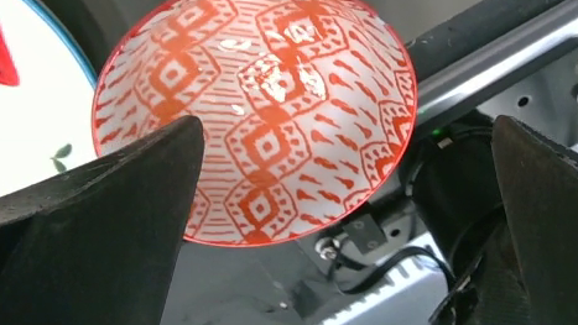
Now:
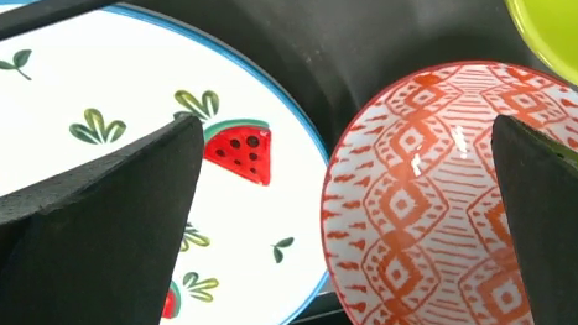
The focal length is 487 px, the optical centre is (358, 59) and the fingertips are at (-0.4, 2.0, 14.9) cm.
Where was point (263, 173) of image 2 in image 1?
[6, 71]
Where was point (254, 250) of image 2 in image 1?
[29, 164]
